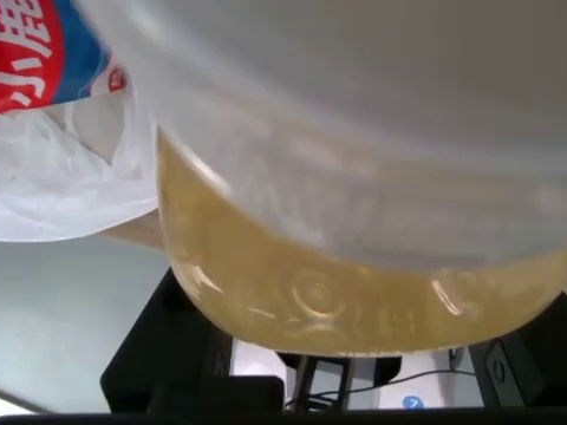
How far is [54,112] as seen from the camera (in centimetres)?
32.1

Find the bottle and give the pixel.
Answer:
(378, 237)

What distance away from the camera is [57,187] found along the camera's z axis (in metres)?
0.302

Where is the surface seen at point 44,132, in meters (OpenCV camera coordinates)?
(-0.192, -0.064, 0.319)

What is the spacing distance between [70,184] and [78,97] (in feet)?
0.251

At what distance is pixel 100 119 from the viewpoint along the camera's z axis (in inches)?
12.09

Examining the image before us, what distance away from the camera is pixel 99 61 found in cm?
25.2

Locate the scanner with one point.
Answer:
(414, 404)

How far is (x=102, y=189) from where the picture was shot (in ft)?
0.955

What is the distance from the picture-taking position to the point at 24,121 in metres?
0.313

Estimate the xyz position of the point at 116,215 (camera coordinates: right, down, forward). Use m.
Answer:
(-0.113, 0.002, 0.267)

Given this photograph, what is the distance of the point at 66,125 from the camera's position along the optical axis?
324 millimetres

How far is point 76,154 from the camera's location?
0.323 meters
